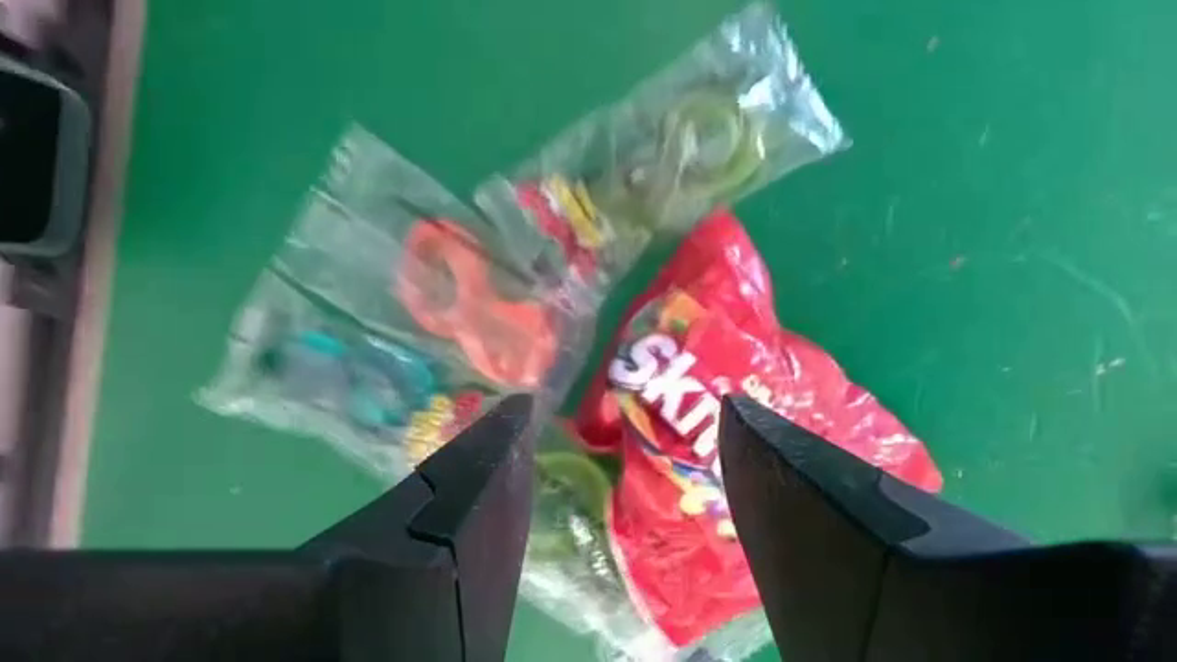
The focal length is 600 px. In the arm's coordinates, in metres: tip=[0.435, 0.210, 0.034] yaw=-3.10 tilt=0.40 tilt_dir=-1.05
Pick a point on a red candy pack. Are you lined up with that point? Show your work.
Red candy pack: at (672, 525)
Going straight down, the gripper lands at: (651, 419)
Offset right in the image ≈ 0.004 m
Offset up in the image ≈ -0.022 m
Image right, in the arm's axes = (cos(yaw), sin(yaw)) = (cos(-3.10), sin(-3.10)) = (-0.999, -0.042)
Image up, in the arm's axes = (-sin(yaw), cos(yaw)) = (0.042, -0.999)
Move = offset right × image right + offset up × image up = 0.004 × (-0.999, -0.042) + (-0.022) × (0.042, -0.999) = (-0.005, 0.022) m
Goal = tip + move = (0.435, 0.210) + (-0.005, 0.022) = (0.430, 0.232) m
Distance to move = √((-0.005)² + 0.022²) = 0.023 m
Lined up (within 0.02 m)? 0.023 ≥ 0.02, so no
